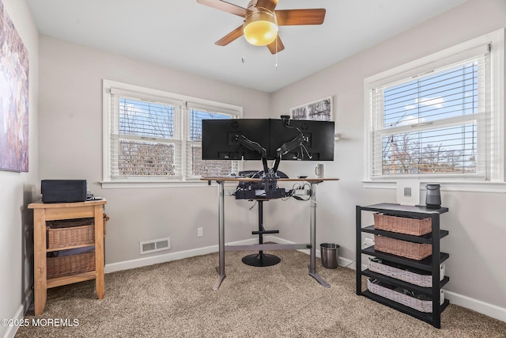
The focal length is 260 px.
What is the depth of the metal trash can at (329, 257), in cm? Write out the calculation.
Opposite edges: (330, 243), (330, 269)
Physical size: about 30.1 cm
Apparent size = 269 - 243 = 26 px
Distance = focal length * physical size / apparent size = 260 * 30.1 / 26 = 301.0 cm
